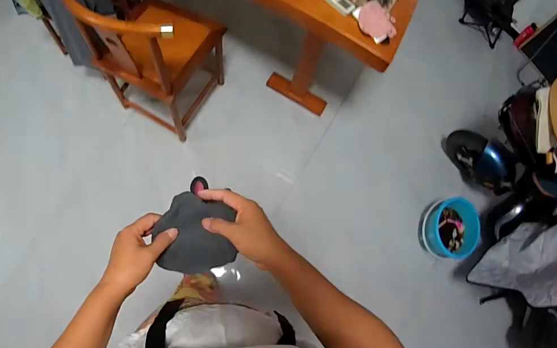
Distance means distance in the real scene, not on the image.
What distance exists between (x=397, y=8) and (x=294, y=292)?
914 mm

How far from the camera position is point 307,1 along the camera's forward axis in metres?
0.926

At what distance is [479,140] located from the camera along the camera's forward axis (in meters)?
1.378

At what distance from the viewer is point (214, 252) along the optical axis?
1.601 ft

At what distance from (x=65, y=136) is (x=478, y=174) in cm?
193.8

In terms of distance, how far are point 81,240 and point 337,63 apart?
1363 millimetres

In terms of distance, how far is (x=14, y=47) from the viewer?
1473 millimetres

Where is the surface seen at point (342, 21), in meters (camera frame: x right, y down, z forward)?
(0.197, -0.426, 0.919)

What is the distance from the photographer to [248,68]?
160.6 cm

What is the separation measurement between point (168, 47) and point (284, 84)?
25.20 inches

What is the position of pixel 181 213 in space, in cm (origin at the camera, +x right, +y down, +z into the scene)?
(-13.5, 5.5, 47.1)

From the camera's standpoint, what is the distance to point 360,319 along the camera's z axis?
42.8 cm

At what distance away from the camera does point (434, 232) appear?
136.2 centimetres

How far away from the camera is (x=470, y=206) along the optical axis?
1.409 m

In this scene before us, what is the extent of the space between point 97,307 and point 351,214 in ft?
4.264

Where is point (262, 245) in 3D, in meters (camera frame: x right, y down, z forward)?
(-0.020, 0.093, 0.451)

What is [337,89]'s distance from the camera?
5.202ft

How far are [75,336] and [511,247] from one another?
1505mm
